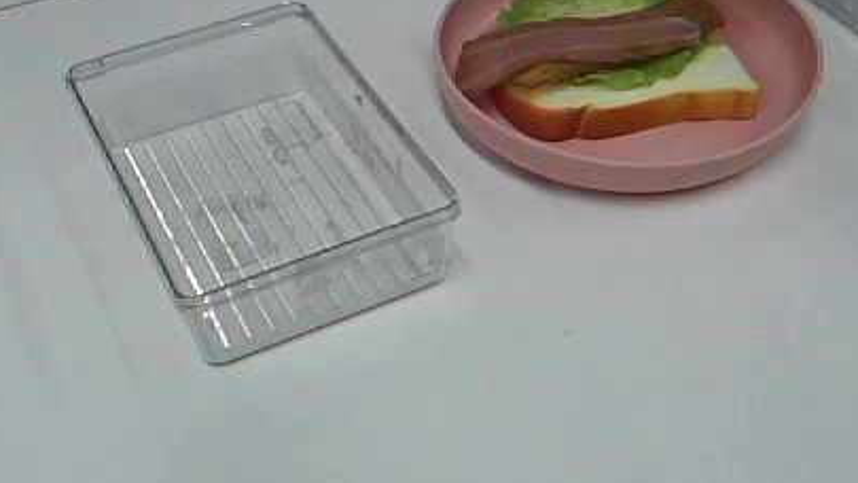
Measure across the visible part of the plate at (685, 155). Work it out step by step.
Physical size ~ 20.6 cm
Edge pixels: (437, 67), (823, 67)
Apparent size = 823 - 437 = 386 px
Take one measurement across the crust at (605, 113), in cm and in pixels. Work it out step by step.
Physical size ~ 13.6 cm
Edge pixels: (502, 113), (755, 115)
Apparent size = sqrt((755 - 502)**2 + (115 - 113)**2) = 253 px
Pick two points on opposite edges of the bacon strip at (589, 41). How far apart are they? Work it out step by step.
Physical size ~ 15.0 cm
Edge pixels: (456, 67), (722, 16)
Apparent size = sqrt((722 - 456)**2 + (67 - 16)**2) = 271 px
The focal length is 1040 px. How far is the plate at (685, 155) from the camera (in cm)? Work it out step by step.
Depth = focal length * physical size / apparent size = 1040 * 20.6 / 386 = 55.5 cm
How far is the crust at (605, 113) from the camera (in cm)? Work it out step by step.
Depth = focal length * physical size / apparent size = 1040 * 13.6 / 253 = 55.9 cm
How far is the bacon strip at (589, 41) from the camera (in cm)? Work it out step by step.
Depth = focal length * physical size / apparent size = 1040 * 15.0 / 271 = 57.6 cm
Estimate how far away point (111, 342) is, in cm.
47.7
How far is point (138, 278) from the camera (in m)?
0.503
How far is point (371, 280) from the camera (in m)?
0.476
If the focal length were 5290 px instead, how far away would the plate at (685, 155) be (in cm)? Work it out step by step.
Depth = focal length * physical size / apparent size = 5290 * 20.6 / 386 = 282.3 cm
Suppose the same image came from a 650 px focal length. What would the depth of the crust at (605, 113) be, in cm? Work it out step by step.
Depth = focal length * physical size / apparent size = 650 * 13.6 / 253 = 34.9 cm
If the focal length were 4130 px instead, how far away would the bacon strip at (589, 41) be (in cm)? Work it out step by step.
Depth = focal length * physical size / apparent size = 4130 * 15.0 / 271 = 228.6 cm
